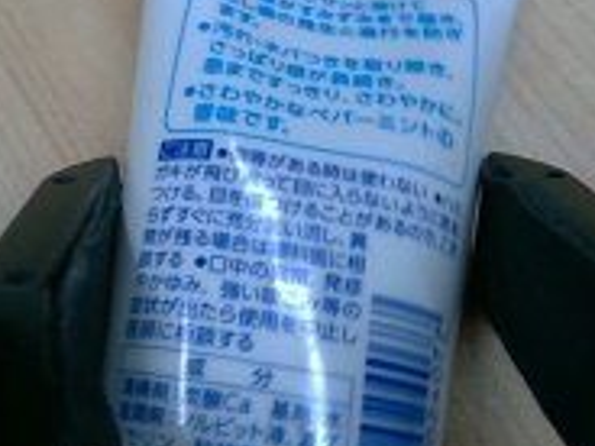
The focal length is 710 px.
What distance separates the surface at (538, 441) from the camera? Use a full sentence.
Answer: The surface at (538, 441) has a depth from the camera of 0.110 m.
What's the depth of the surface at (72, 108) in this frame? Tell me briefly.
Answer: The depth of the surface at (72, 108) is 0.110 m.
Estimate the camera's range to the surface at (354, 269). Use a full sentence.
Answer: The distance between the lens and the surface at (354, 269) is 0.082 m.
Estimate how far from the lens the surface at (502, 211) is. Tell me briefly.
Answer: The depth of the surface at (502, 211) is 0.087 m.
How far is the surface at (53, 195) from me, looking through this camera? Use a full sentence.
Answer: As far as I can tell, the surface at (53, 195) is 0.080 m from the camera.
What's the distance to the surface at (266, 124) from the camera position? Use a full sentence.
Answer: The surface at (266, 124) lies at roughly 0.084 m from the camera.
Length of the straight line joining the surface at (53, 195) and the surface at (538, 441)? Use a full sentence.
Answer: Taking depth into account, the surface at (53, 195) and the surface at (538, 441) are 0.079 m apart.
what is distance of the surface at (473, 156) to the camera
Use a full sentence.
Answer: The distance between the camera and the surface at (473, 156) comes out to 0.091 m.
